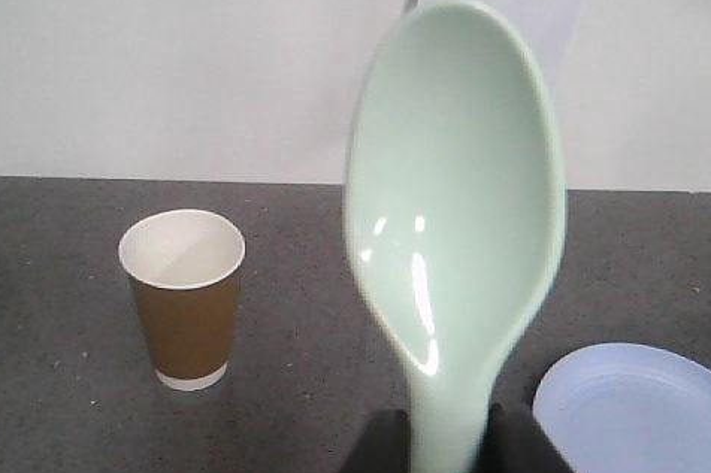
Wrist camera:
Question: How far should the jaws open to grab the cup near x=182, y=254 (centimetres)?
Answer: Best guess: 8 centimetres.

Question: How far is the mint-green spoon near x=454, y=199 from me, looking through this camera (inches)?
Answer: The mint-green spoon near x=454, y=199 sits about 5 inches away.

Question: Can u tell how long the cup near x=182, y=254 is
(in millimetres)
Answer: 144 millimetres or so.

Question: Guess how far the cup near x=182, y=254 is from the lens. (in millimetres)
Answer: Roughly 590 millimetres from the viewpoint.

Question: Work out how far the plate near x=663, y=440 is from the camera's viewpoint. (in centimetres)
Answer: Close to 63 centimetres.

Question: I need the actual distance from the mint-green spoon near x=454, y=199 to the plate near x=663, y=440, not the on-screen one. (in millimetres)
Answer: approx 563 millimetres

